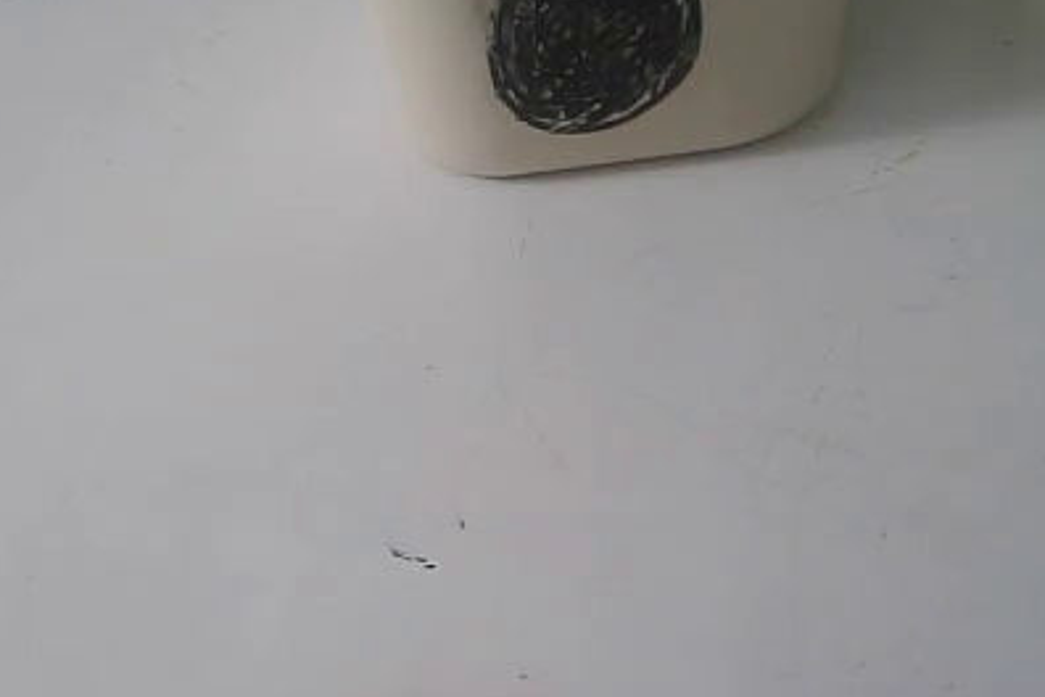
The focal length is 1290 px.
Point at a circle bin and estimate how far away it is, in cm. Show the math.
Location: (555, 33)
Edge pixels: (381, 36), (840, 36)
Apparent span = 840 − 381 = 459 px
Real span ≈ 13.1 cm
Depth = focal length × real span / apparent span = 1290 × 13.1 / 459 = 36.8 cm
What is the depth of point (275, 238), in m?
0.42
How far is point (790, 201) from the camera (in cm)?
38.4
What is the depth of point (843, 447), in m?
0.30
